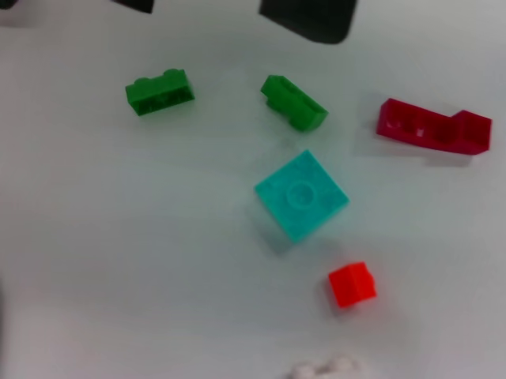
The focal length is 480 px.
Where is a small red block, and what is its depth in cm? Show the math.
Location: (352, 282)
Opposite edges: (333, 291), (372, 277)
Size in the image = √((372 − 333)² + (291 − 277)²) = 41 px
True size ≈ 1.8 cm
Depth = focal length × true size / size in the image = 480 × 1.8 / 41 = 21.1 cm
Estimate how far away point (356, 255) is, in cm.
22.3
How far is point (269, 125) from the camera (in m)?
0.25
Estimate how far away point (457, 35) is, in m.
0.25
